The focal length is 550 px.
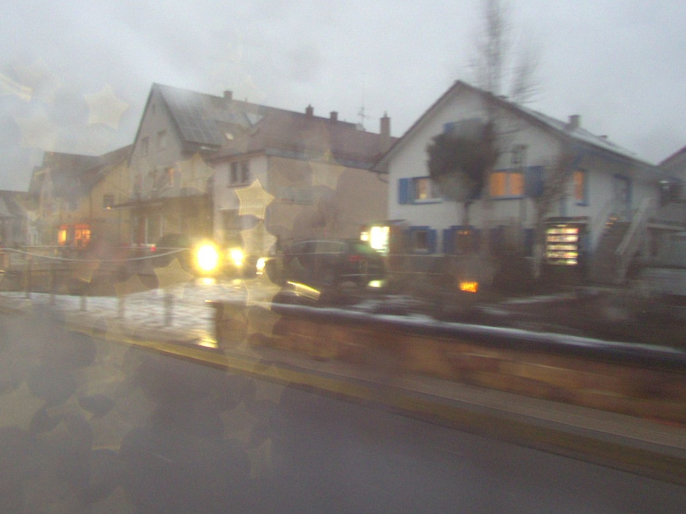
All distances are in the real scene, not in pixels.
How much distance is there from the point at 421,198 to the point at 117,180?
134ft

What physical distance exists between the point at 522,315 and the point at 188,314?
6.51 m

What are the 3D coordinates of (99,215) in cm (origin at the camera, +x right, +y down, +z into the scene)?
(-2506, -416, 5415)

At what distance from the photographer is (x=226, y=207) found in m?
33.3

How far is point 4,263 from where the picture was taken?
13.4 meters

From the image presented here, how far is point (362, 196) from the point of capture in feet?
117

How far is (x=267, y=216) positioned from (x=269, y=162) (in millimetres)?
2954

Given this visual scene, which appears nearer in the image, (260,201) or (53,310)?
(53,310)

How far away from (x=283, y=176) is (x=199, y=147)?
9076 mm

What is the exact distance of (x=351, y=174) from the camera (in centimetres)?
3485

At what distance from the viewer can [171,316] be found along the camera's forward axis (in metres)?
10.1

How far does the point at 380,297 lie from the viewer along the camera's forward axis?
7512 millimetres

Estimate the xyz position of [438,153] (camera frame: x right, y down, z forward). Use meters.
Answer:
(3.61, -3.85, 21.24)

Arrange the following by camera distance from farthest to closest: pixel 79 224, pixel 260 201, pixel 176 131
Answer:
pixel 79 224, pixel 176 131, pixel 260 201

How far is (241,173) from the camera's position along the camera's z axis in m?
32.3

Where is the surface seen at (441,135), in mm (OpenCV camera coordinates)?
(3677, -4470, 20982)

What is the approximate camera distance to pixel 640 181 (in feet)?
90.4

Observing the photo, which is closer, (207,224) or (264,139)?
(264,139)

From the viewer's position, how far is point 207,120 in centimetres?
3978

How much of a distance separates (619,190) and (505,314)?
907 inches

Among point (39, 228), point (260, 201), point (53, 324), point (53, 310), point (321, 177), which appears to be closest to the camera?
point (53, 324)

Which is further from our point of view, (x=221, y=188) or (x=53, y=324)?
(x=221, y=188)

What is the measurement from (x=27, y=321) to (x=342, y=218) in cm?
2565
